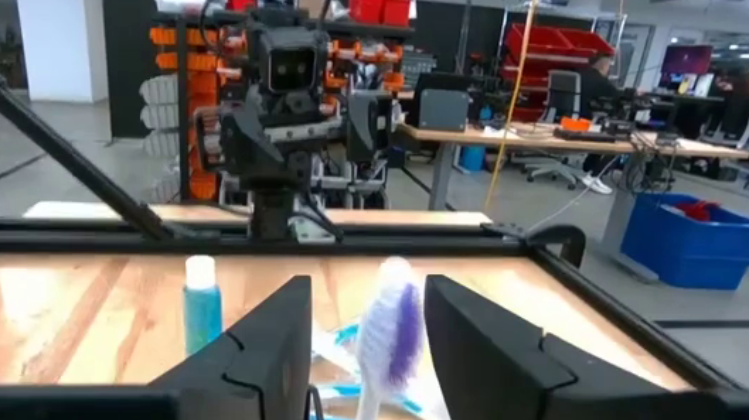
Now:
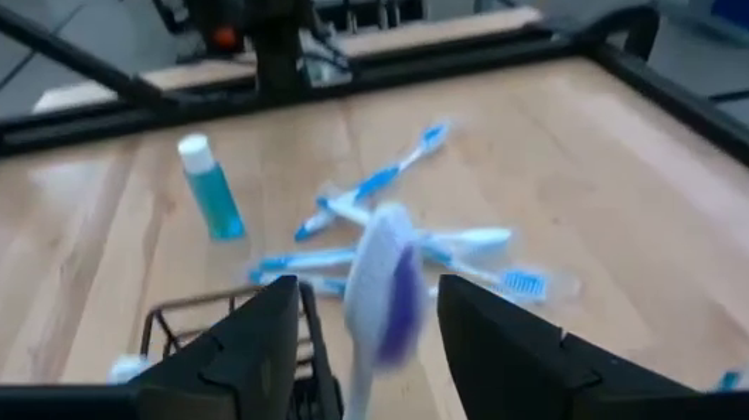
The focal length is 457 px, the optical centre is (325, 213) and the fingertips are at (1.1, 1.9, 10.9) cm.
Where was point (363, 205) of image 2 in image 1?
[341, 347]
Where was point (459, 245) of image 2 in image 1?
[429, 398]
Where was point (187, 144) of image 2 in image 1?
[195, 261]
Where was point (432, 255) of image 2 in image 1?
[404, 404]
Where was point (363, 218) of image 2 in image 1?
[342, 359]
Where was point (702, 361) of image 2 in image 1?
out of view
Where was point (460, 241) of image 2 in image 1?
[430, 394]
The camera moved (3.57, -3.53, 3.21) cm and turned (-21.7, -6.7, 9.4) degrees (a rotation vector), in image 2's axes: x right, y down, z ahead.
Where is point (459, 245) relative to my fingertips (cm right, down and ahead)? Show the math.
Same point in image 1: (429, 398)
Lens distortion: small
Without the rotation = (429, 398) rotated by (21.7, 6.7, -9.4) degrees = (492, 197)
Disparity in y = 197 - 245 = -48 px
Pixels from centre = 197 - 213 = -16 px
Depth = (focal length × move down - pixels from centre × move ahead) / disparity = (457 × (-3.53) - (-16) × 3.21) / (-48) = (-1613.21 - (-51.36)) / (-48) = -1561.85 / (-48) = 32.5 cm
Right of the camera = (x - centre x) × depth / focal length = (459 - 325) × 32.5 / 457 = 9.5 cm
Down from the camera = (y - centre y) × depth / focal length = (245 - 213) × 32.5 / 457 = 2.3 cm
From the fingertips = (right, down, depth) - fingertips = (9.5, 2.3, 32.5) - (1.1, 1.9, 10.9) = (8.4, 0.4, 21.6) cm
Would closing now pinch that exact spot? no
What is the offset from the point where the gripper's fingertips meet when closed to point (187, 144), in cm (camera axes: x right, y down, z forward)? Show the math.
Same point in image 1: (195, 261)
Lens distortion: small
Without the rotation = (195, 261) rotated by (21.7, 6.7, -9.4) degrees = (244, 103)
Disparity in x = 244 - 187 = 57 px
Pixels from centre = 244 - 325 = -81 px
Depth = (focal length × move right - pixels from centre × move ahead) / disparity = (457 × 3.57 - (-81) × 3.21) / 57 = (1631.49 - (-260.01)) / 57 = 1891.5 / 57 = 33.2 cm
Right of the camera = (x - centre x) × depth / focal length = (187 - 325) × 33.2 / 457 = -10.0 cm
Down from the camera = (y - centre y) × depth / focal length = (144 - 213) × 33.2 / 457 = -5.0 cm
From the fingertips = (right, down, depth) - fingertips = (-10.0, -5.0, 33.2) - (1.1, 1.9, 10.9) = (-11.1, -6.9, 22.3) cm
Would closing now pinch that exact spot? no
